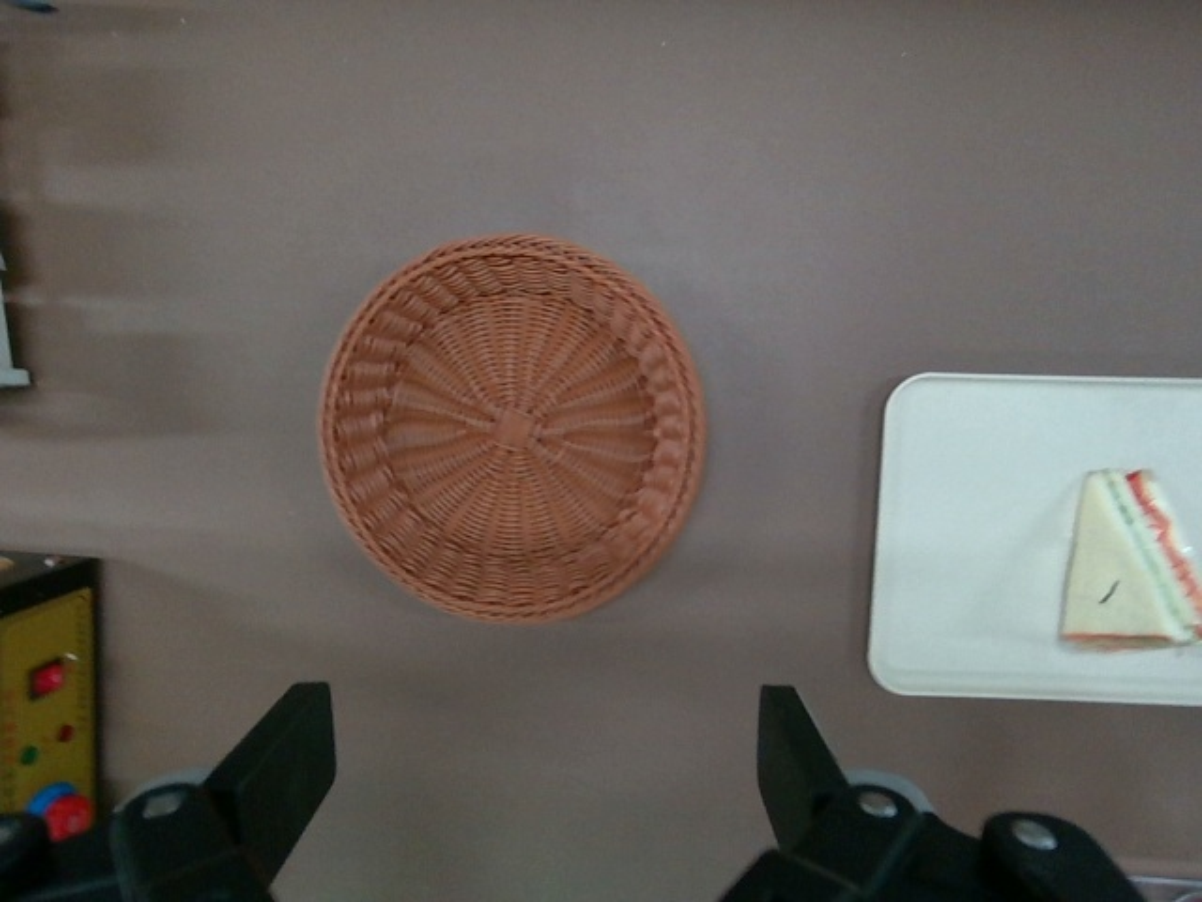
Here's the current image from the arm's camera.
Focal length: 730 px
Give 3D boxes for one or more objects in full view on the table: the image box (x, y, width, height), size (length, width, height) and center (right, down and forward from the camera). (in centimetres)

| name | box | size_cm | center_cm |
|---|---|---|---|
| brown wicker basket | [319, 235, 385, 387] | [28.5, 28.4, 5.7] | [-6.9, -1.5, 57.5] |

